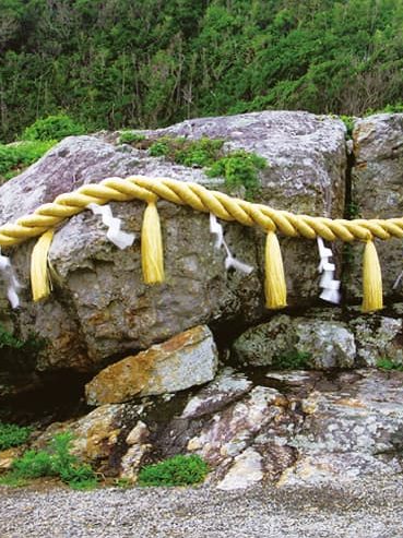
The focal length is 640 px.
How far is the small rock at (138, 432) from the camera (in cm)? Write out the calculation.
Edges: (145, 423), (128, 445)
True size: about 16.0 cm
Size in the image = sqrt((145 - 128)^2 + (445 - 423)^2) = 28 px
Distance from the camera = focal length * true size / size in the image = 640 * 16.0 / 28 = 365.7 cm
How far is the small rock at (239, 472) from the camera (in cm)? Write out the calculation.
Edges: (253, 447), (225, 490)
True size: about 25.2 cm
Size in the image = sqrt((253 - 225)^2 + (490 - 447)^2) = 51 px
Distance from the camera = focal length * true size / size in the image = 640 * 25.2 / 51 = 316.2 cm
